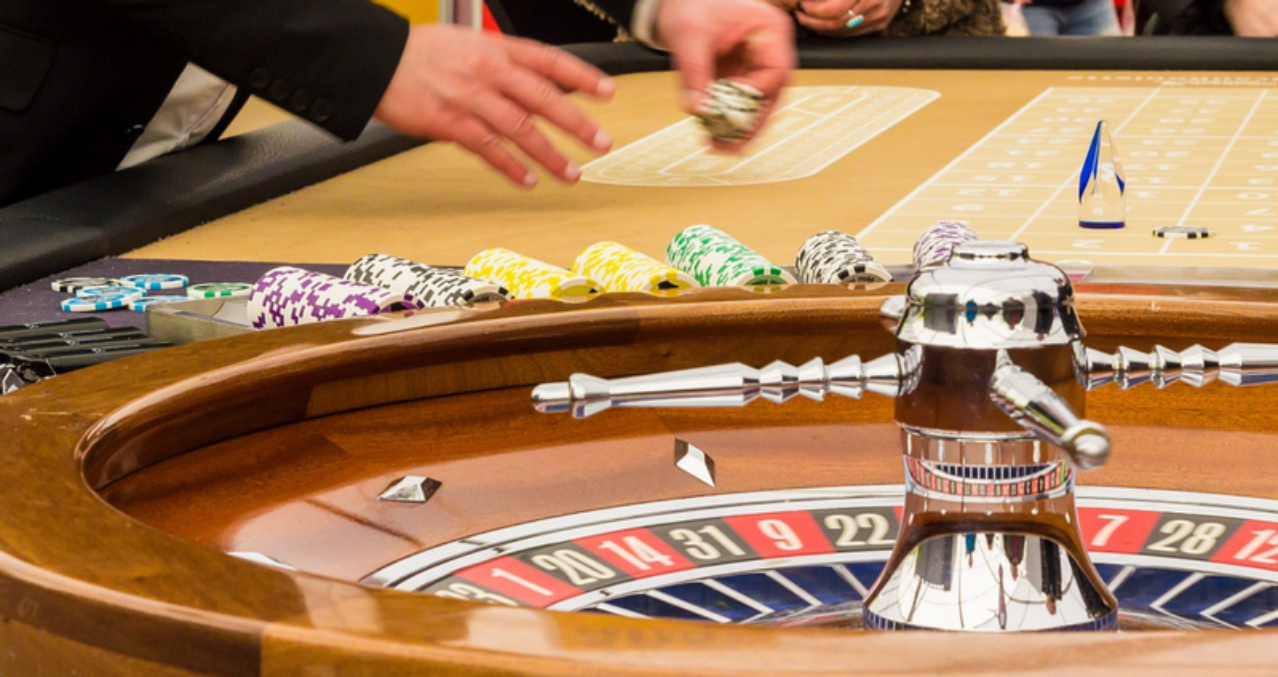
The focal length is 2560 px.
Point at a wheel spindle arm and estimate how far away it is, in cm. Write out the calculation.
Pixel: (724, 385)
Endpoints: (532, 398), (906, 372)
Apparent size = √((906 - 532)² + (398 - 372)²) = 375 px
Actual size ≈ 15.4 cm
Distance from the camera = focal length · actual size / apparent size = 2560 · 15.4 / 375 = 105.1 cm
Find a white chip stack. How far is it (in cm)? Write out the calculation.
Pixel: (424, 281)
Endpoints: (347, 269), (510, 297)
Apparent size = √((510 - 347)² + (297 - 269)²) = 165 px
Actual size ≈ 10.5 cm
Distance from the camera = focal length · actual size / apparent size = 2560 · 10.5 / 165 = 162.9 cm
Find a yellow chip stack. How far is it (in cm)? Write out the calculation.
Pixel: (527, 275)
Endpoints: (467, 264), (595, 291)
Apparent size = √((595 - 467)² + (291 - 264)²) = 131 px
Actual size ≈ 8.5 cm
Distance from the camera = focal length · actual size / apparent size = 2560 · 8.5 / 131 = 166.1 cm
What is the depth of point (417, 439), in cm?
128.5
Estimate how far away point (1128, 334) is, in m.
1.340
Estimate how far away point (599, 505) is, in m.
1.250
